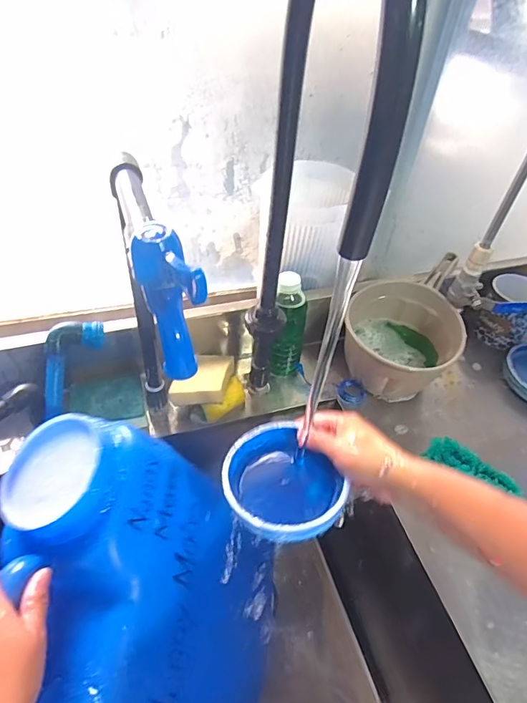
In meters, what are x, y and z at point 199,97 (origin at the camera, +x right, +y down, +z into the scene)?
(-0.081, -0.322, 0.567)

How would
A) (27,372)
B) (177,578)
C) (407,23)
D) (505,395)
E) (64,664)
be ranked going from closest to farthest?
1. (407,23)
2. (64,664)
3. (177,578)
4. (27,372)
5. (505,395)

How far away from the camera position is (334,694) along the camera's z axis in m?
0.696

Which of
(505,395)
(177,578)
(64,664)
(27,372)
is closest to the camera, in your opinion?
(64,664)

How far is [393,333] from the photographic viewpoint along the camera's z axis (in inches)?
27.98

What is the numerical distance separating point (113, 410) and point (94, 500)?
0.198 meters

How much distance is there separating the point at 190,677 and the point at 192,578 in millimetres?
85

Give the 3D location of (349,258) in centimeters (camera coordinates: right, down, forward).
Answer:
(5.3, -5.8, 27.7)

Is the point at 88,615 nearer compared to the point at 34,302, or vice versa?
the point at 88,615

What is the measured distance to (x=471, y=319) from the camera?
2.530 feet

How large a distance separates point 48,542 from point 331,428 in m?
0.283

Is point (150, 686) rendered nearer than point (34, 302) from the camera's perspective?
Yes

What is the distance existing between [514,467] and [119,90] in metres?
0.718

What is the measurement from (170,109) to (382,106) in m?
0.437

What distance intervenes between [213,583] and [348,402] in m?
0.310

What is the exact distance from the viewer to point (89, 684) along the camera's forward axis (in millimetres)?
358

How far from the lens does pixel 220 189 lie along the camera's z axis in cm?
65.5

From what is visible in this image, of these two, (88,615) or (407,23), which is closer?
(407,23)

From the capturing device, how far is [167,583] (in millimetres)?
429

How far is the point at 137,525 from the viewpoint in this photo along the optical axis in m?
0.413

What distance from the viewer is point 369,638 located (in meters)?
0.738

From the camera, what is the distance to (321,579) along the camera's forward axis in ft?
2.644

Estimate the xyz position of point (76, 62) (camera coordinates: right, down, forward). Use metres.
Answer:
(-0.223, -0.345, 0.535)
